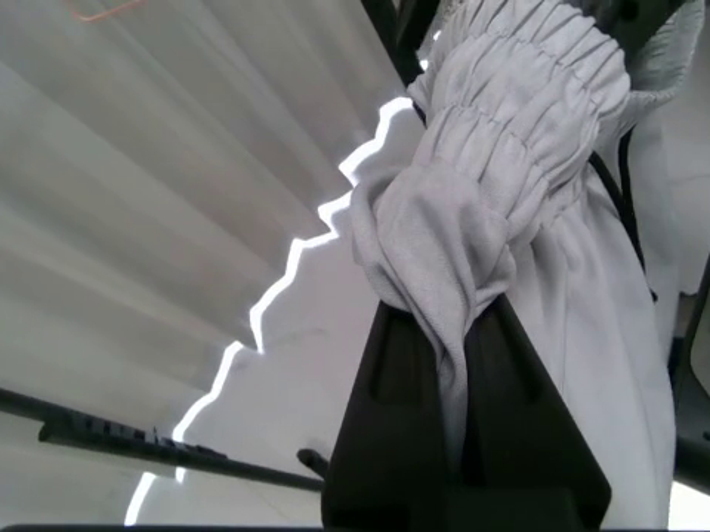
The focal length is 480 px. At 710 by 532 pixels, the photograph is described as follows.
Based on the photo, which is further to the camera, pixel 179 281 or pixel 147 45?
pixel 179 281

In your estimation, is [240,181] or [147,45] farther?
[240,181]

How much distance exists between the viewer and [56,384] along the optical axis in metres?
1.17

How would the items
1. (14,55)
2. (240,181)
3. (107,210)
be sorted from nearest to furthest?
1. (14,55)
2. (107,210)
3. (240,181)

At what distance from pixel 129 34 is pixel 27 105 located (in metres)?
0.25

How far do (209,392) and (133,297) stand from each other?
390 mm

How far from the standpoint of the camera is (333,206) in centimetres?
159.6

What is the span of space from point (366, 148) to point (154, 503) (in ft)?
4.13

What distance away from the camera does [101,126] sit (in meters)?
1.07

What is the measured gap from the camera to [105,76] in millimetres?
1041

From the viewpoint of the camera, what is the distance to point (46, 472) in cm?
119.1

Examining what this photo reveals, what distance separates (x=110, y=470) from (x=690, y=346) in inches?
54.49

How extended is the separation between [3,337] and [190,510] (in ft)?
2.08

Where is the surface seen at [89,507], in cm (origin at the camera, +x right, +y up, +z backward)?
(-69.4, -63.7, -130.8)

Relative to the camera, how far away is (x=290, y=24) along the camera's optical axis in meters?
1.32

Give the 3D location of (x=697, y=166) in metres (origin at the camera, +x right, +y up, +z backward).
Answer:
(0.824, 0.241, -1.085)

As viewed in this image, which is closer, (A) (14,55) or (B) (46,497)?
(A) (14,55)

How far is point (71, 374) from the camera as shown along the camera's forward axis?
1.19 metres

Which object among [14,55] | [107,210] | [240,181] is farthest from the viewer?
[240,181]

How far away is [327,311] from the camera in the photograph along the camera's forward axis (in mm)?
1418

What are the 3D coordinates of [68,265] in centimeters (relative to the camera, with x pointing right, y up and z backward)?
(-63.3, 0.2, -111.6)

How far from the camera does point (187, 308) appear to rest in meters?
1.34

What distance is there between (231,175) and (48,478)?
34.08 inches
